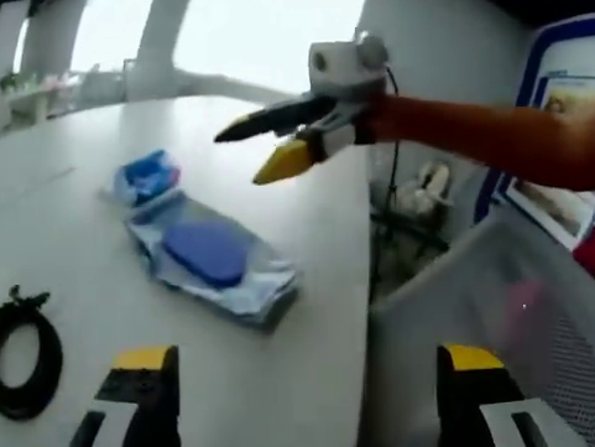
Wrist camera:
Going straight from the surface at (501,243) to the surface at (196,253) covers 30 cm.
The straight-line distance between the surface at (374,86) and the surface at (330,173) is 45 cm.
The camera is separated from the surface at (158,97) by 128 cm.
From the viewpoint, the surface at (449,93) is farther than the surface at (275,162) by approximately 155 cm.
